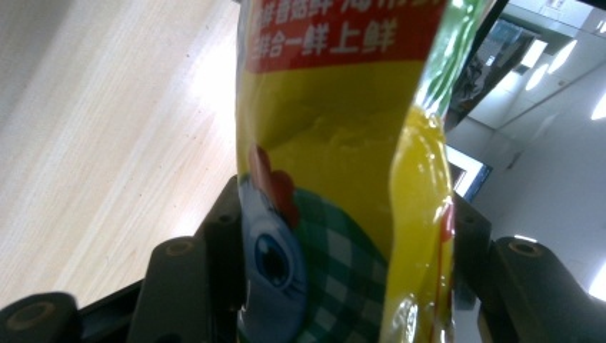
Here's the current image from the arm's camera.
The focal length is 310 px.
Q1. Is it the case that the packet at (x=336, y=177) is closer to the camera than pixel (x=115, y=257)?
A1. Yes.

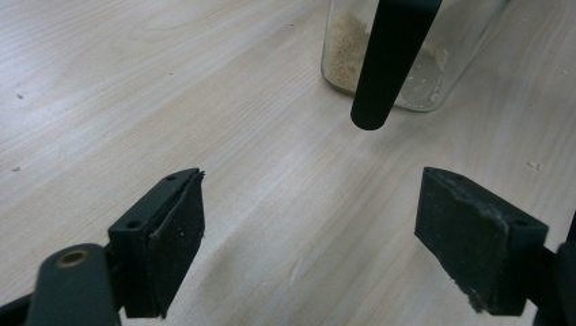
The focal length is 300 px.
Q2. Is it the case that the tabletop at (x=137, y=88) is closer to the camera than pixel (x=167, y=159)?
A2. No.

